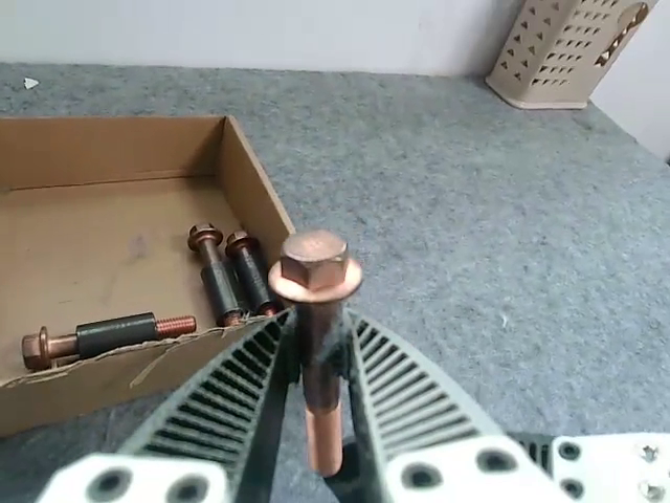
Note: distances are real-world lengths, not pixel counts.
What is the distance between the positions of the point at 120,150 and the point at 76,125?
0.03 meters

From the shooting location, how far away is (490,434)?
81 mm

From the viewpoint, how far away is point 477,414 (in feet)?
0.28

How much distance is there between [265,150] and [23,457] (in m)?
0.26

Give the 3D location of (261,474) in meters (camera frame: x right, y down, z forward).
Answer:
(-0.015, 0.044, 0.093)

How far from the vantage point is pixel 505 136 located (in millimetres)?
520

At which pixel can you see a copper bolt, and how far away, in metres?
(316, 275), 0.102 metres

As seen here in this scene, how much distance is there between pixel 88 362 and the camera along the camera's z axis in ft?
0.58

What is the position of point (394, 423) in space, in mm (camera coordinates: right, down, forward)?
(11, 32, 89)

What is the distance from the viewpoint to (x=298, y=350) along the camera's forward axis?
12.1cm

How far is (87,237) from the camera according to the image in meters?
0.27

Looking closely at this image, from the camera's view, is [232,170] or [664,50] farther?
[664,50]

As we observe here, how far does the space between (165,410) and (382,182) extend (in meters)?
0.33

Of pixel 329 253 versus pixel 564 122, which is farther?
pixel 564 122

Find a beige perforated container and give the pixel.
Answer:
(564, 47)

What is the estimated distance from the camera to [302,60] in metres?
0.49

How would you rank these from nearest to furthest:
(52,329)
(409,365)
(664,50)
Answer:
(409,365) → (52,329) → (664,50)

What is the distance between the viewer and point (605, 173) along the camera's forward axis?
1.728ft

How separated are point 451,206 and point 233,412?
33.6 cm
